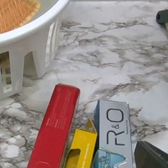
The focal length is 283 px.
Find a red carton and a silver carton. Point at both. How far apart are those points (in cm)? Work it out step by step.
Red carton: pixel (49, 148), depth ≈ 38.0 cm
Silver carton: pixel (112, 166), depth ≈ 38.3 cm
Difference in the image plane ≈ 8.9 cm
Depth difference = 38.3 − 38.0 = 0.3 cm
Total distance = √(difference in the image plane² + depth difference²) = √(8.9² + 0.3²) = 8.9 cm
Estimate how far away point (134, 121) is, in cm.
46.9
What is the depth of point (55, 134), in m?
0.391
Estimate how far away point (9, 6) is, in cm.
46.8
